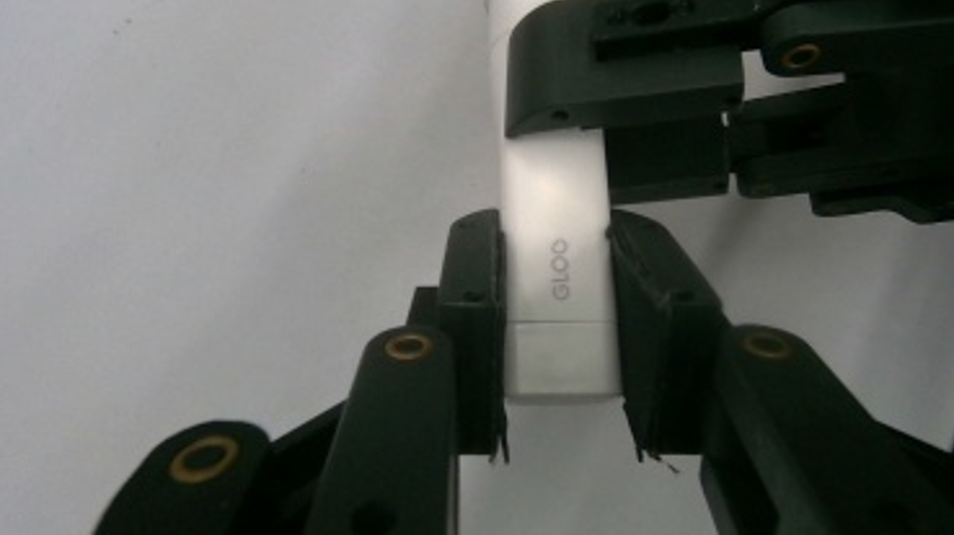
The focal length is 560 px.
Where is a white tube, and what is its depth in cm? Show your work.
Pixel: (559, 298)
Endpoints: (503, 177), (606, 172)
Apparent size = sqrt((606 - 503)**2 + (177 - 172)**2) = 103 px
Actual size ~ 1.8 cm
Depth = focal length * actual size / apparent size = 560 * 1.8 / 103 = 9.8 cm
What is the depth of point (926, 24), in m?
0.080
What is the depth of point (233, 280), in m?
0.188
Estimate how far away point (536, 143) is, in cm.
9.6
